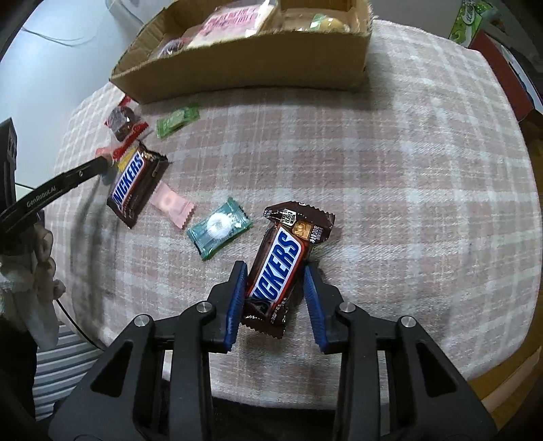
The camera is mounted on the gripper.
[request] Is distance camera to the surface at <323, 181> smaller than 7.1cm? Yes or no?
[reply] No.
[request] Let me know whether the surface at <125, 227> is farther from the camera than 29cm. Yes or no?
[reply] No.
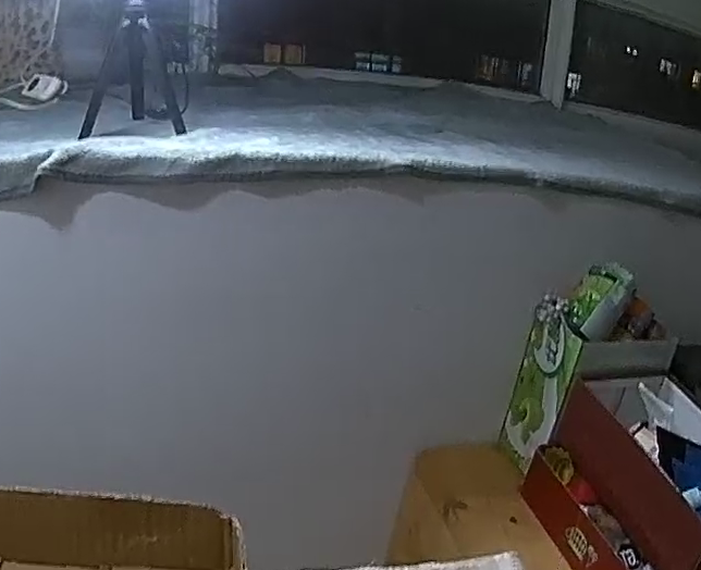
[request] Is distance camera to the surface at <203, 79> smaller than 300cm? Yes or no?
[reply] Yes.
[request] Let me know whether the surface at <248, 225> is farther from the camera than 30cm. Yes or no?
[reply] Yes.
